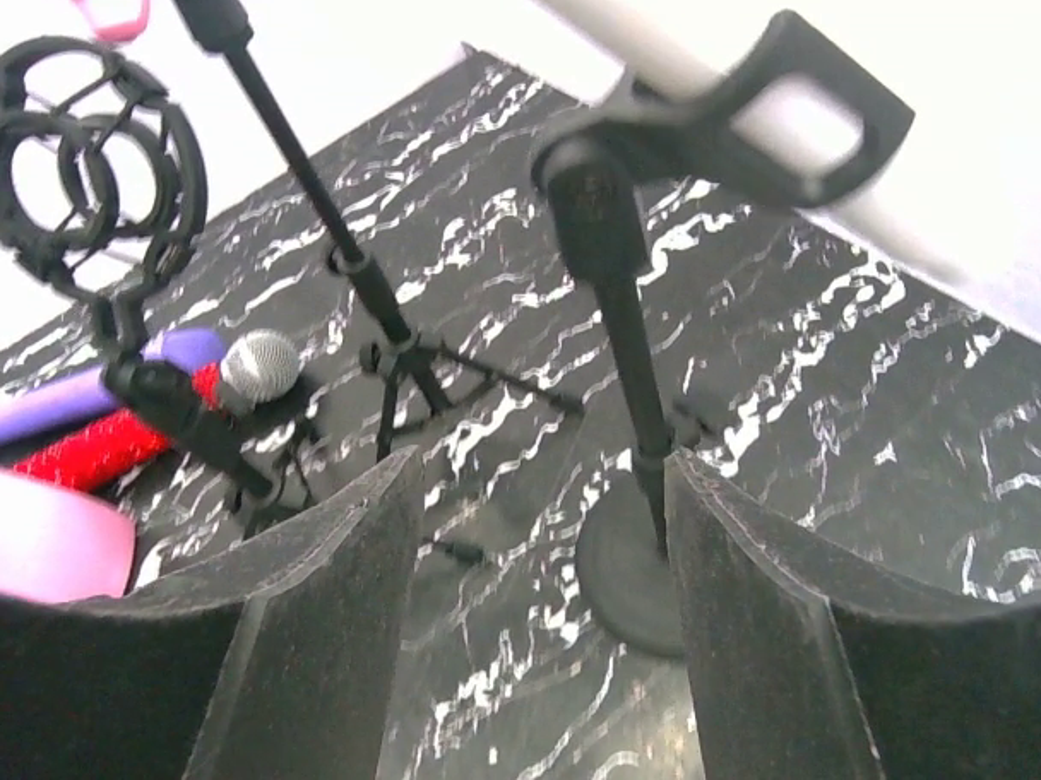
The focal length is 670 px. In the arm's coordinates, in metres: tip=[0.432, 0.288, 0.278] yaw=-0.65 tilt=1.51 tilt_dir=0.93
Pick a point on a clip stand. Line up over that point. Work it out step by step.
Clip stand: pixel (637, 139)
Where the gripper would land: (630, 704)
Gap right in the picture ~ 0.028 m
Gap up in the picture ~ 0.045 m
Picture right, in the arm's axes = (cos(yaw), sin(yaw)) = (cos(-0.65), sin(-0.65)) = (0.796, -0.605)
Picture up, in the arm's axes = (-sin(yaw), cos(yaw)) = (0.605, 0.796)
Move = gap right * picture right + gap up * picture up = 0.028 * (0.796, -0.605) + 0.045 * (0.605, 0.796) = (0.050, 0.019) m
Goal = tip + move = (0.432, 0.288) + (0.050, 0.019) = (0.482, 0.307) m
Distance to move = sqrt(0.050**2 + 0.019**2) = 0.053 m
Lined up before moving (within 0.02 m)? 0.053 >= 0.02, so no
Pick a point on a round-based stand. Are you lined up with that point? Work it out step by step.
Round-based stand: pixel (625, 579)
Where the gripper would land: (630, 704)
Gap right in the picture ~ 0.003 m
Gap up in the picture ~ 0.061 m
Picture right, in the arm's axes = (cos(yaw), sin(yaw)) = (cos(-0.65), sin(-0.65)) = (0.796, -0.605)
Picture up, in the arm's axes = (-sin(yaw), cos(yaw)) = (0.605, 0.796)
Move = gap right * picture right + gap up * picture up = 0.003 * (0.796, -0.605) + 0.061 * (0.605, 0.796) = (0.039, 0.047) m
Goal = tip + move = (0.432, 0.288) + (0.039, 0.047) = (0.471, 0.335) m
Distance to move = sqrt(0.039**2 + 0.047**2) = 0.061 m
Lined up (within 0.02 m)? 0.061 >= 0.02, so no
